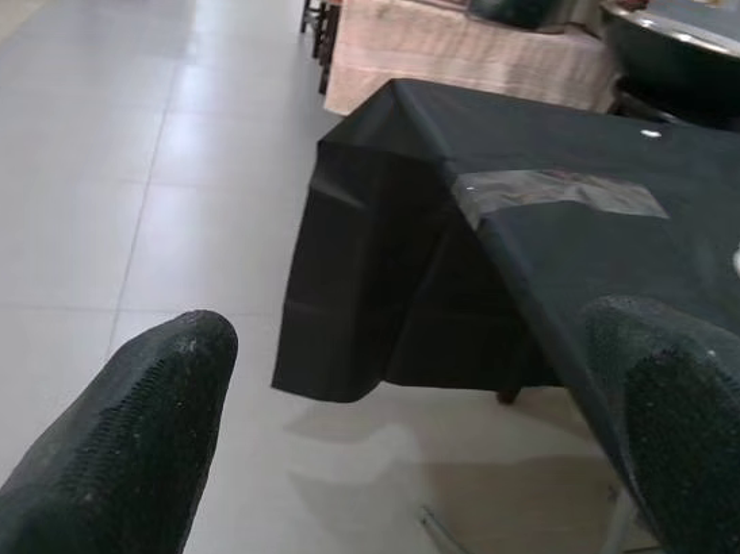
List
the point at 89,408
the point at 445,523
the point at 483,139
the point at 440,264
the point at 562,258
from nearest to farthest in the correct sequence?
the point at 89,408
the point at 562,258
the point at 483,139
the point at 440,264
the point at 445,523

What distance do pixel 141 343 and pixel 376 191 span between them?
1.868ft

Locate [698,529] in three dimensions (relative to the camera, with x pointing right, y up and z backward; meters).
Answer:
(0.042, -0.032, -0.070)

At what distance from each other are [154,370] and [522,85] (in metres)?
1.082

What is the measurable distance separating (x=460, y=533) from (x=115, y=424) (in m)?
0.957

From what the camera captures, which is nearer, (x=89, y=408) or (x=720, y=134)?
(x=89, y=408)

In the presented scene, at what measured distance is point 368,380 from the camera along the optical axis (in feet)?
2.807

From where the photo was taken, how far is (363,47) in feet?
3.140

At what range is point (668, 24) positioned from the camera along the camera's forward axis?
33.64 inches

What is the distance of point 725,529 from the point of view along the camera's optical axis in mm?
66

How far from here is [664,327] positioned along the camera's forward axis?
8.3cm

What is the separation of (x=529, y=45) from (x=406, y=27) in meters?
0.233

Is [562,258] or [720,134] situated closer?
[562,258]

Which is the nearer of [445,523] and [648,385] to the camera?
[648,385]

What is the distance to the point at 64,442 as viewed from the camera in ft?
0.213

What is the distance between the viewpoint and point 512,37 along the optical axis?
97.9cm

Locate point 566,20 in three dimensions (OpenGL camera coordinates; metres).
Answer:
(0.384, 0.501, -1.055)

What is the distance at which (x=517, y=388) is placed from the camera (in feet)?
2.753

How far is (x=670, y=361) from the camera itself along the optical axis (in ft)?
0.253

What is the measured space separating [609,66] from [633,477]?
113.1 cm

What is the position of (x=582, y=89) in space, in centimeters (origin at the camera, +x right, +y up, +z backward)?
(41.6, 36.6, -106.1)

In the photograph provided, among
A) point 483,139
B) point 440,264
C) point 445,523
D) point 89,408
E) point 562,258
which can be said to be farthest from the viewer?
point 445,523

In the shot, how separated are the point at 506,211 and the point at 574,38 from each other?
76.8cm
